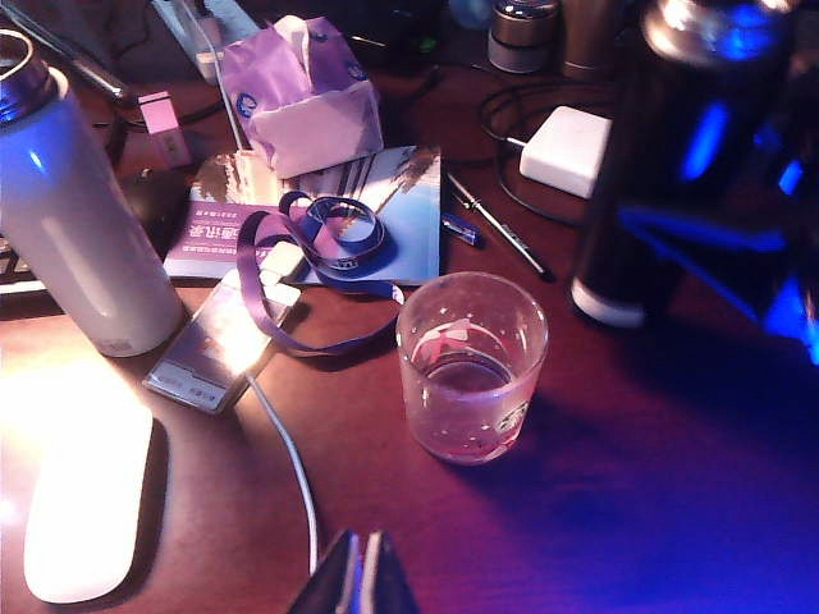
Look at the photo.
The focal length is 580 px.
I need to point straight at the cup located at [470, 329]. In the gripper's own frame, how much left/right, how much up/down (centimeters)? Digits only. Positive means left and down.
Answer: -3.7, 10.3
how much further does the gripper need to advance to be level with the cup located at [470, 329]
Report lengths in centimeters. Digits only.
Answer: 23.9
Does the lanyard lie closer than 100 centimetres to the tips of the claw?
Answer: yep
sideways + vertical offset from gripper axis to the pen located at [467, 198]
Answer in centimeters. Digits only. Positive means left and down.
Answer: -4.5, 7.4
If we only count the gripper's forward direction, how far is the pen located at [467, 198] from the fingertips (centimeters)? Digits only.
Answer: 40.1
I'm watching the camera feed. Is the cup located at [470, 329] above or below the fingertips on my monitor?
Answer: above
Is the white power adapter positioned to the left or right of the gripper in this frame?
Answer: right
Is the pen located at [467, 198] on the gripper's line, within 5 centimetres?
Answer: nope
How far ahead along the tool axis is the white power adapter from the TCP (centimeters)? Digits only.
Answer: 41.7
